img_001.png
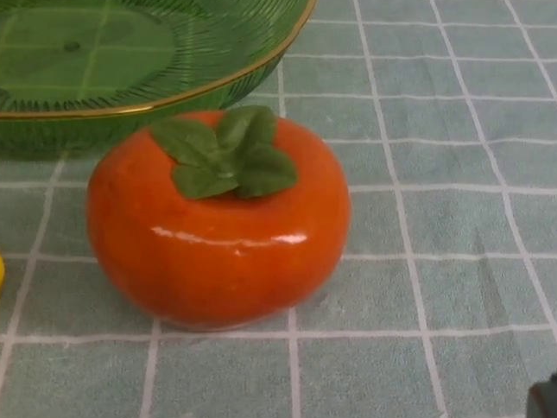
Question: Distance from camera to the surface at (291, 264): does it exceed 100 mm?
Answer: yep

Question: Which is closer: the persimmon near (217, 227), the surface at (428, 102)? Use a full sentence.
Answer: Comparing the persimmon near (217, 227) and the surface at (428, 102), the smaller distance from the camera belongs to the persimmon near (217, 227).

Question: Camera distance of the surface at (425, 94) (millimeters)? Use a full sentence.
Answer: The surface at (425, 94) sits 400 mm from the camera.

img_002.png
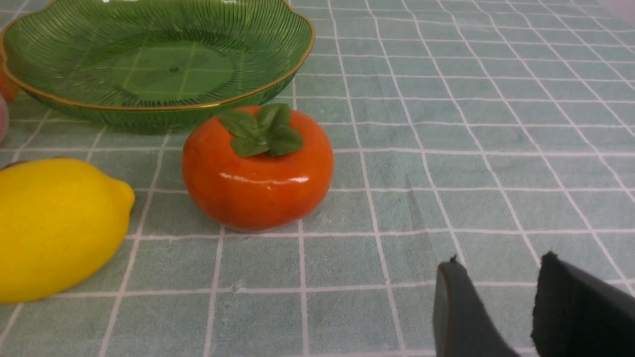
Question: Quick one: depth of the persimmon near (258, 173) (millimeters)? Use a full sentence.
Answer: The persimmon near (258, 173) appears at a camera distance of 239 mm.

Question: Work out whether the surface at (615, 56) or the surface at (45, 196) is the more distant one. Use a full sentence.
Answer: Looking at the surface at (615, 56) and the surface at (45, 196), the one further back is the surface at (615, 56).

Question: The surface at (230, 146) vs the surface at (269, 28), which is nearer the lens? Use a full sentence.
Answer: Of the surface at (230, 146) and the surface at (269, 28), the shallower in depth is the surface at (230, 146).

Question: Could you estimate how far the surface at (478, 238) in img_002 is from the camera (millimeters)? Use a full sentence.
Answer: In camera coordinates, the surface at (478, 238) in img_002 has a depth of 286 mm.

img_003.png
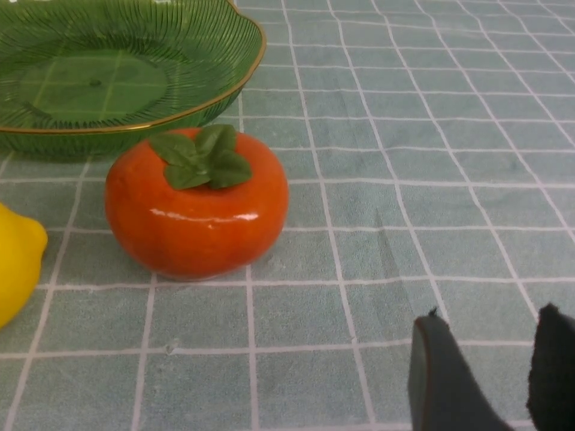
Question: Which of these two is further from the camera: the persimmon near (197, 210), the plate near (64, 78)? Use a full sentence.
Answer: Between the persimmon near (197, 210) and the plate near (64, 78), the more distant from the lens is the plate.

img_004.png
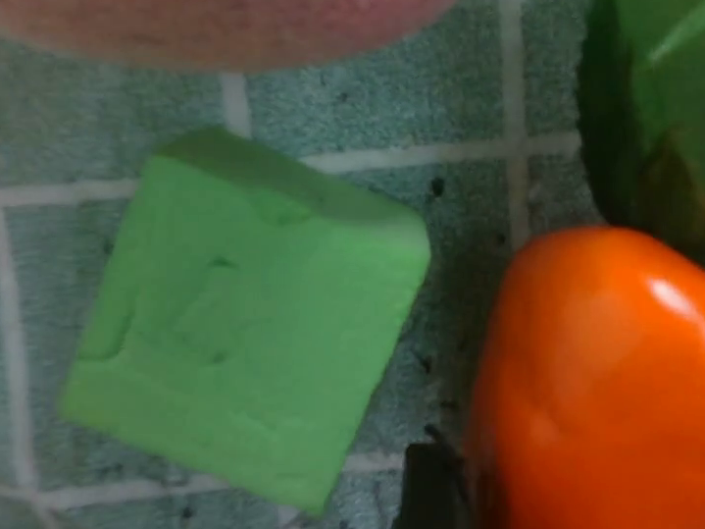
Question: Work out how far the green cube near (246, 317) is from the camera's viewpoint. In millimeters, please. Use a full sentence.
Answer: Relative to the camera, the green cube near (246, 317) sits at a depth of 101 mm.

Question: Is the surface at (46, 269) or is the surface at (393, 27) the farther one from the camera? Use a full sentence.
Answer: From the camera's viewpoint, the farther of the surface at (46, 269) and the surface at (393, 27) is the surface at (46, 269).

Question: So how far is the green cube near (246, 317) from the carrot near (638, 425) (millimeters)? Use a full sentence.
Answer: A string stretched from the green cube near (246, 317) to the carrot near (638, 425) would measure 45 mm.

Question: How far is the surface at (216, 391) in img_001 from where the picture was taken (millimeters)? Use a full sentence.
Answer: Seen from the camera, the surface at (216, 391) in img_001 lies at a depth of 257 mm.

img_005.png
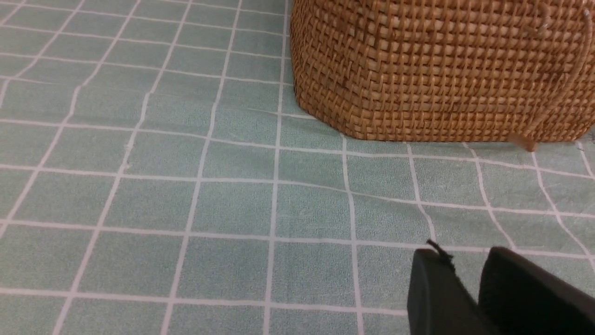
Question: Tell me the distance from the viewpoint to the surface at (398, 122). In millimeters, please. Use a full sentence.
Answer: From the look of it, the surface at (398, 122) is 291 mm from the camera.

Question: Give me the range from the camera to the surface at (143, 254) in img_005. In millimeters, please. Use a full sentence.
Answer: The distance from the camera to the surface at (143, 254) in img_005 is 215 mm.

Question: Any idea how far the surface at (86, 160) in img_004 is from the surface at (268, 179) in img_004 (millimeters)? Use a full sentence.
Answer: The direct distance between the surface at (86, 160) in img_004 and the surface at (268, 179) in img_004 works out to 40 mm.

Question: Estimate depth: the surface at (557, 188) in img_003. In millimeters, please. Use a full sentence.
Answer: The surface at (557, 188) in img_003 appears at a camera distance of 356 mm.

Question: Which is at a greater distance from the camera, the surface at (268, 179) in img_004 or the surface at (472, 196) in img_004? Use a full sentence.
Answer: Measured from the camera, the farther of the surface at (268, 179) in img_004 and the surface at (472, 196) in img_004 is the surface at (472, 196) in img_004.

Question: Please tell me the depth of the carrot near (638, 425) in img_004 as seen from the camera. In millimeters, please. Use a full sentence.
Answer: The carrot near (638, 425) in img_004 appears at a camera distance of 97 mm.

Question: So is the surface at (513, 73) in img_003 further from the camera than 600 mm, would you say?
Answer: nope

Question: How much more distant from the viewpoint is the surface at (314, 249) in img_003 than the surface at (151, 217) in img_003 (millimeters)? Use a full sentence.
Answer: The extra depth of the surface at (314, 249) in img_003 over the surface at (151, 217) in img_003 is 62 mm.

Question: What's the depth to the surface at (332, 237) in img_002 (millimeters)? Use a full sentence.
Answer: The estimated depth of the surface at (332, 237) in img_002 from the camera is 278 mm.

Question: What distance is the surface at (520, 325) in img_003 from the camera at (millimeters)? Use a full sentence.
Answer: The camera sees the surface at (520, 325) in img_003 at a depth of 271 mm.

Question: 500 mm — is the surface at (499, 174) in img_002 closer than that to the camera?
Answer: yep

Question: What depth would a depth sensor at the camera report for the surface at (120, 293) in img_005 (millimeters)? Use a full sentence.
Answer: The camera sees the surface at (120, 293) in img_005 at a depth of 200 mm.

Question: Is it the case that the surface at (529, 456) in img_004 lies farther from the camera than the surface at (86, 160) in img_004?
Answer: nope

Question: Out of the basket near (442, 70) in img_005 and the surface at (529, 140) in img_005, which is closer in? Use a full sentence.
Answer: Between the surface at (529, 140) in img_005 and the basket near (442, 70) in img_005, the nearer to the camera turns out to be the basket near (442, 70) in img_005.

